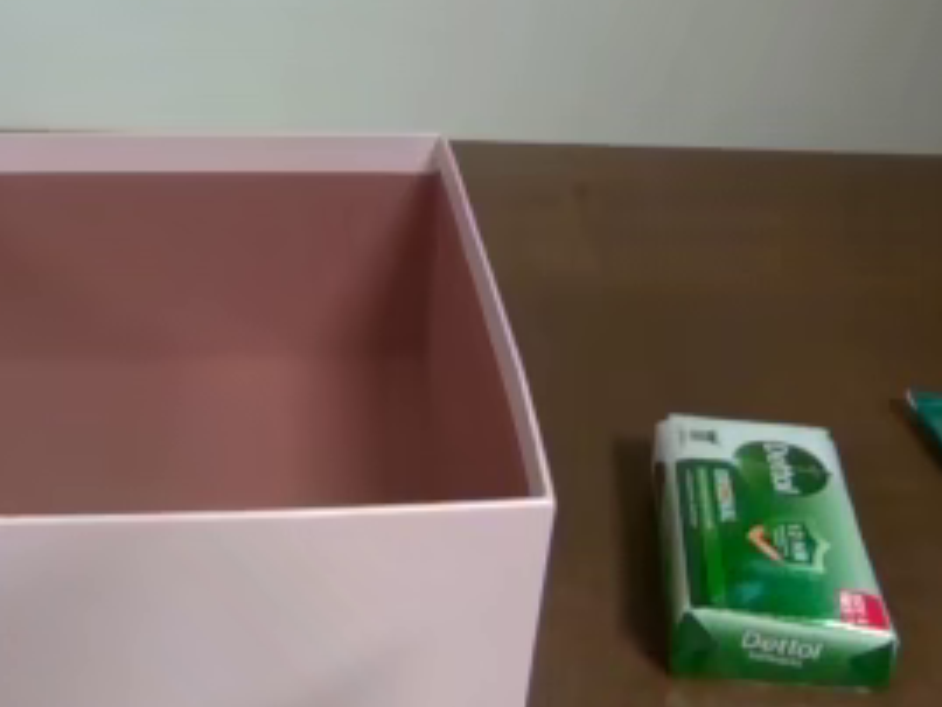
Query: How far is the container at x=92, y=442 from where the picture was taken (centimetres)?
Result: Somewhere near 39.1 centimetres.
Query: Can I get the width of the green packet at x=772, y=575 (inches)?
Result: Something like 2.1 inches.
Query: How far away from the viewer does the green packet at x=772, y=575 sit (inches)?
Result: It's 12.1 inches away.
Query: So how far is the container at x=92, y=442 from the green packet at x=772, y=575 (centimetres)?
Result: Somewhere around 22.2 centimetres.
